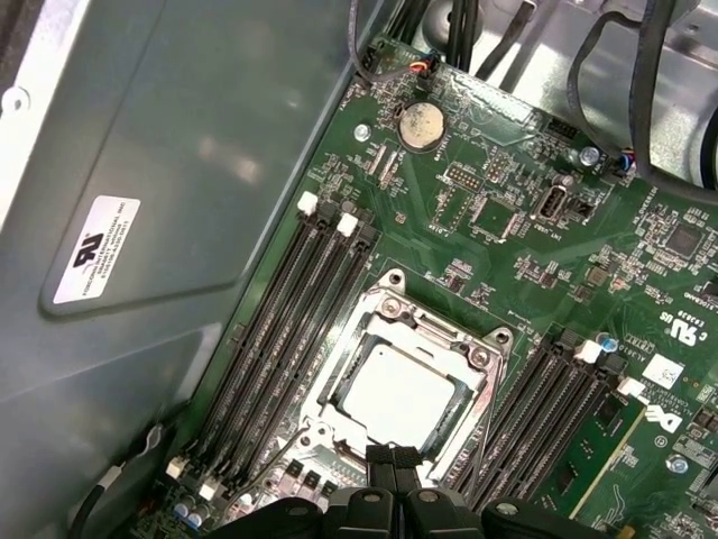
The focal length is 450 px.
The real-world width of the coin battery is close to 20mm.
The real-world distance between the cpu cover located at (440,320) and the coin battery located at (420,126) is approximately 88mm.
